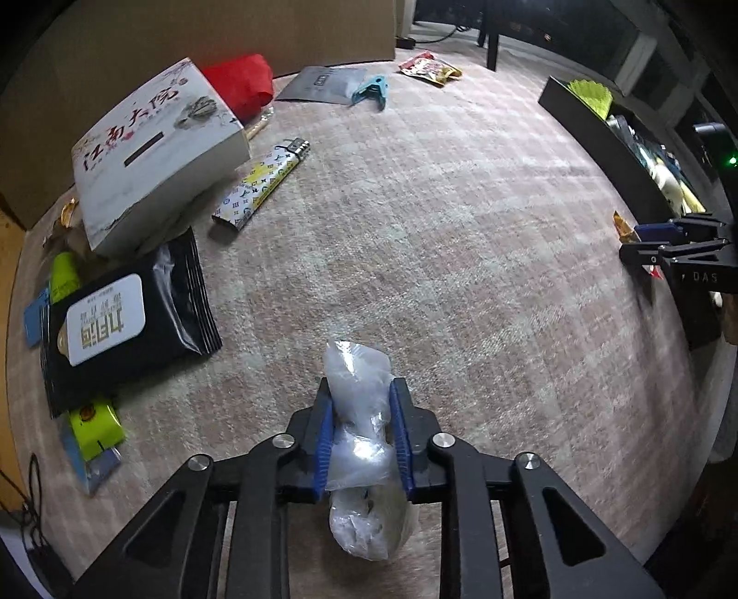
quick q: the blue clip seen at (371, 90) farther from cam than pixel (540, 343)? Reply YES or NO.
YES
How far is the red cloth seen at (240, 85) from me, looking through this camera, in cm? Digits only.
15.2
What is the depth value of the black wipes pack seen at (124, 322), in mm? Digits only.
110
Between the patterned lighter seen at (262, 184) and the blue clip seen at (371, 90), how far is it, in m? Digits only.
0.136
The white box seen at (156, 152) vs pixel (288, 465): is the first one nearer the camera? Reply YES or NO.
NO
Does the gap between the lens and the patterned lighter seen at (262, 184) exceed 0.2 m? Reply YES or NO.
NO
